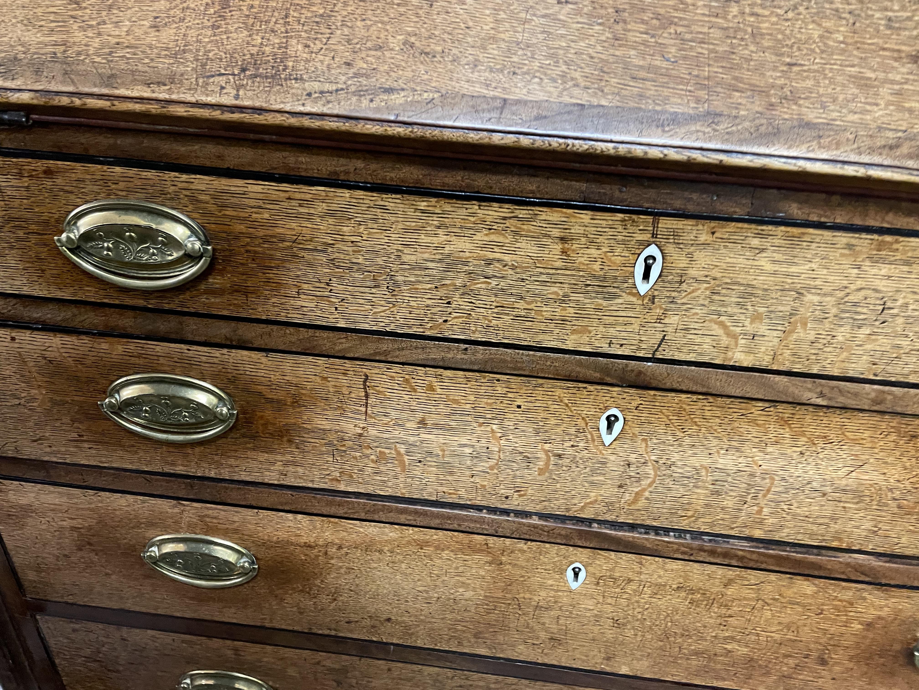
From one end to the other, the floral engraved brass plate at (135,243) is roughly 0.09 m.
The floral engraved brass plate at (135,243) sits 0.49 m from the camera.
